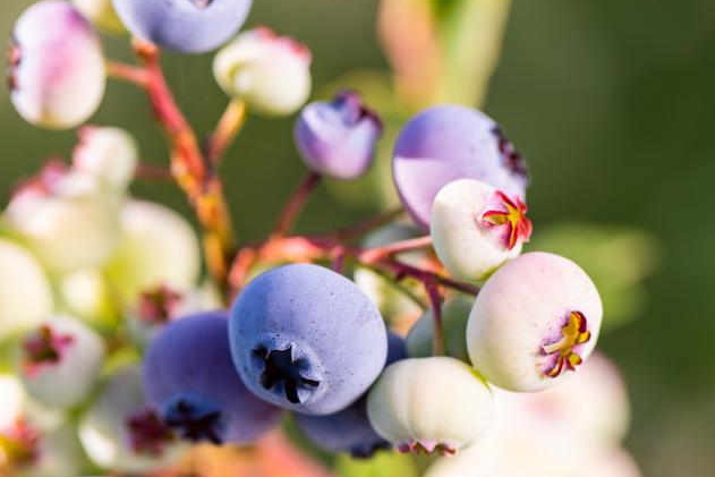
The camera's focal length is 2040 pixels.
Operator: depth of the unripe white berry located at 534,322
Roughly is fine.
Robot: 7 in
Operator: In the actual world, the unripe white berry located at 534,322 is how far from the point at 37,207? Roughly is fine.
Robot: 2 in
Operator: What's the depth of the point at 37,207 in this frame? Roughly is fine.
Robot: 8 in
